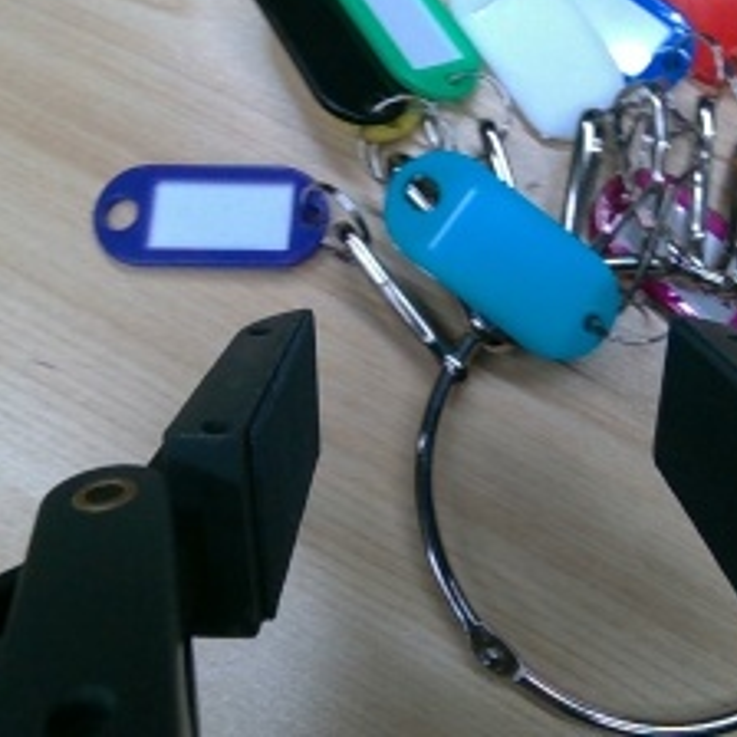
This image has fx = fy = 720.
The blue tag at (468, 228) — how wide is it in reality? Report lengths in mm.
~21 millimetres.
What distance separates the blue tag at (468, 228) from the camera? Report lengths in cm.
~12.7 centimetres.
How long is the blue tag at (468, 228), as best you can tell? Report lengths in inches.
~1.9 inches.
